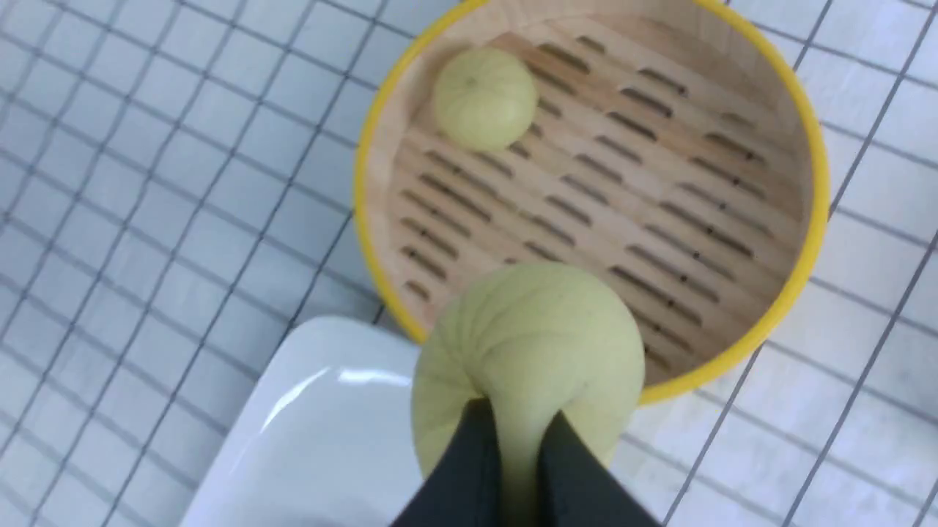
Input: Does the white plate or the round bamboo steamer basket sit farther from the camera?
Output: the white plate
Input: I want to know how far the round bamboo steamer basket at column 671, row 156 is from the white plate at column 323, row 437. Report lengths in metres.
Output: ~0.245 m
